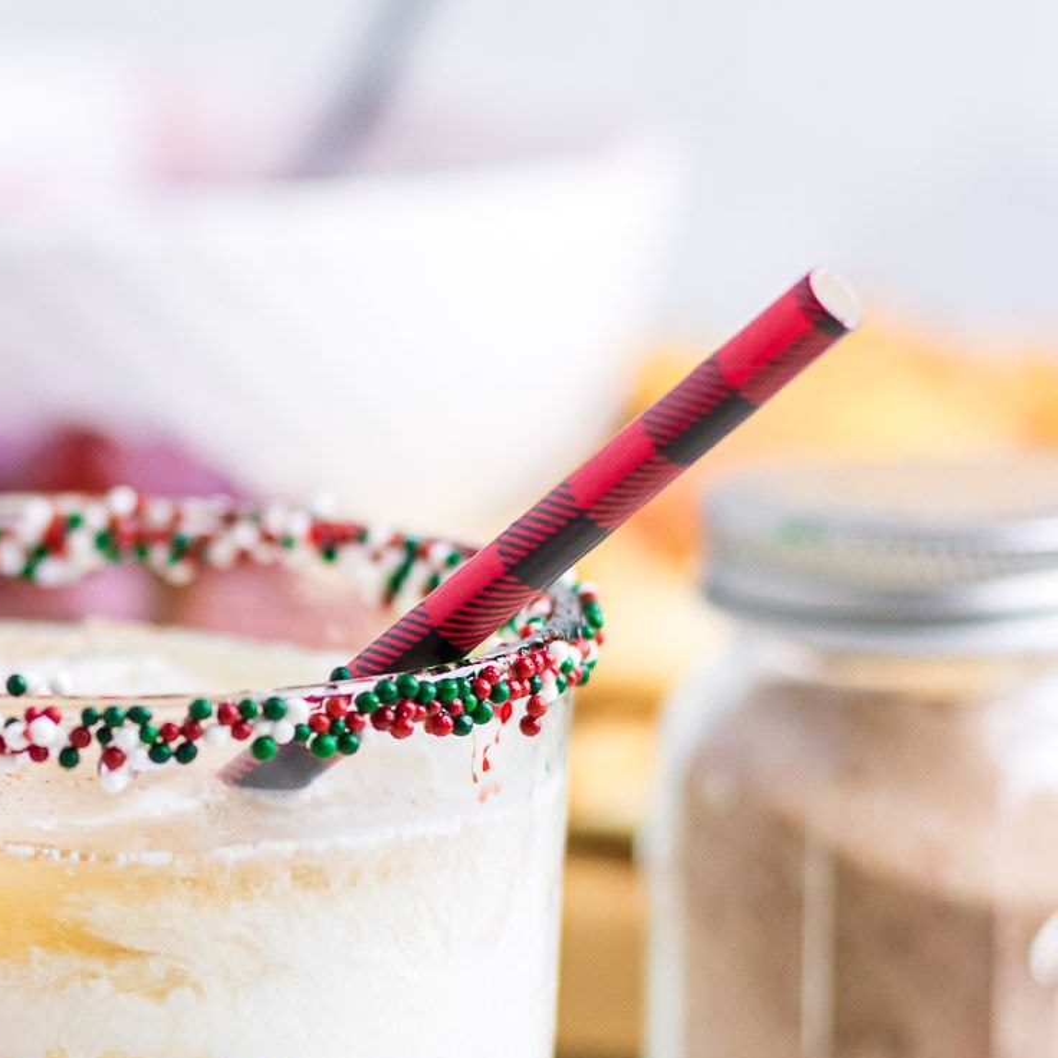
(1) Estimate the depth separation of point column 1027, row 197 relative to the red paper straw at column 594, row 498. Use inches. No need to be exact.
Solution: 16 inches
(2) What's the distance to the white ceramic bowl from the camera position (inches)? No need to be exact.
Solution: 23 inches
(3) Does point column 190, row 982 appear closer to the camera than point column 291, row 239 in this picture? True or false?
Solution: true
